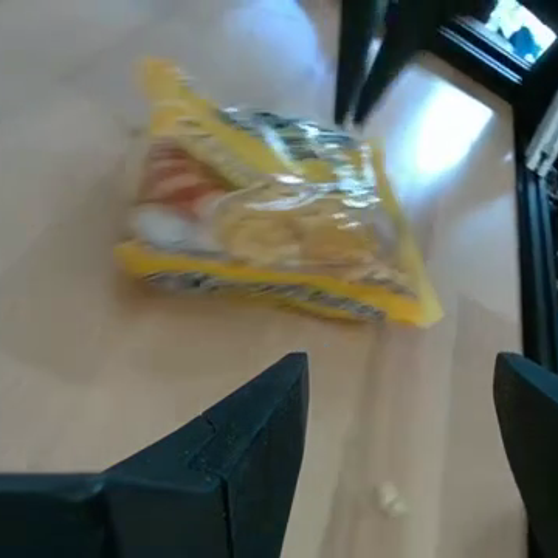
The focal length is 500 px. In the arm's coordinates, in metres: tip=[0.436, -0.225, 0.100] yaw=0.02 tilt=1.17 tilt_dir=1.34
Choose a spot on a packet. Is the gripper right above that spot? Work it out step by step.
Packet: at (272, 233)
Spot straight below the gripper: (238, 508)
Gap right in the image ≈ -0.016 m (measured in the arm's xy plane; from this camera angle, the point appears right of the landing spot)
Gap up in the image ≈ 0.094 m
Image right, in the arm's axes = (cos(yaw), sin(yaw)) = (cos(0.02), sin(0.02)) = (1.000, 0.020)
Image up, in the arm's axes = (-sin(yaw), cos(yaw)) = (-0.020, 1.000)
Move = gap right * image right + gap up * image up = -0.016 * (1.000, 0.020) + 0.094 * (-0.020, 1.000) = (-0.018, 0.094) m
New position = tip + move = (0.436, -0.225) + (-0.018, 0.094) = (0.418, -0.131) m
Distance to move = sqrt((-0.018)^2 + 0.094^2) = 0.096 m
Lined up (within 0.02 m)? 0.096 >= 0.02, so no
